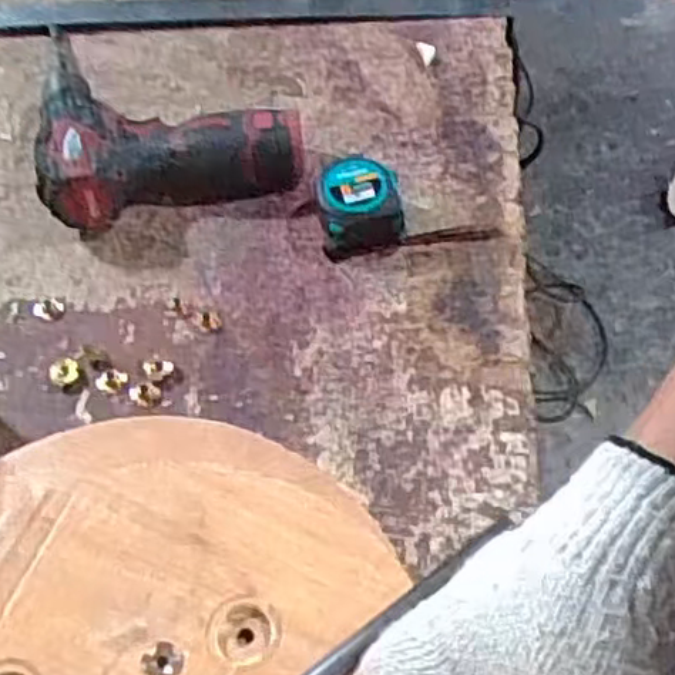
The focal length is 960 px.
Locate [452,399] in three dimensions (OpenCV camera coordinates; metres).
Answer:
(0.077, 0.041, 0.638)

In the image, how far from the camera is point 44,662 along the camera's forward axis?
0.498m

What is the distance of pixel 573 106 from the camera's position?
1.686 metres

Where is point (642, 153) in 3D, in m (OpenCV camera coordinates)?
(0.529, -0.319, 1.621)

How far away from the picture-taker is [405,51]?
0.797 metres

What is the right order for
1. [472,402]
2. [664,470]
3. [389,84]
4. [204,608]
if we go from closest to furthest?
[664,470] < [204,608] < [472,402] < [389,84]

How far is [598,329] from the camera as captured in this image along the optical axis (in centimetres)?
146.5

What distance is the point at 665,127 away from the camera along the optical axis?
1.645 metres

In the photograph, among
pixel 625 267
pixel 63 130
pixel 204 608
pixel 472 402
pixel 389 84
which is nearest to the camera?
pixel 204 608

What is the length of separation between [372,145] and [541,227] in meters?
0.884

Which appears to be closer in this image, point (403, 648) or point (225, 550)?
point (403, 648)

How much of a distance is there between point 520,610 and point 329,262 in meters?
0.452

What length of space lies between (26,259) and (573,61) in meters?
1.257

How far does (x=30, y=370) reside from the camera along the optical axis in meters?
0.676

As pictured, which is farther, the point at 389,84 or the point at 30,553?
the point at 389,84

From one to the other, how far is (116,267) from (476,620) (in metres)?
0.497

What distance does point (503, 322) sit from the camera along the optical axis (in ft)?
2.180

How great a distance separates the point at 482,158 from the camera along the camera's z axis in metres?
0.739

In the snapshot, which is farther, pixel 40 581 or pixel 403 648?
pixel 40 581

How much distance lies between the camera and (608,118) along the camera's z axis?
1.673 meters

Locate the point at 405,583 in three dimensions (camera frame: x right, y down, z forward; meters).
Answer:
(0.035, 0.127, 0.501)

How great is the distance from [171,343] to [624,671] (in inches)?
18.56

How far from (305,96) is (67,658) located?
0.474m
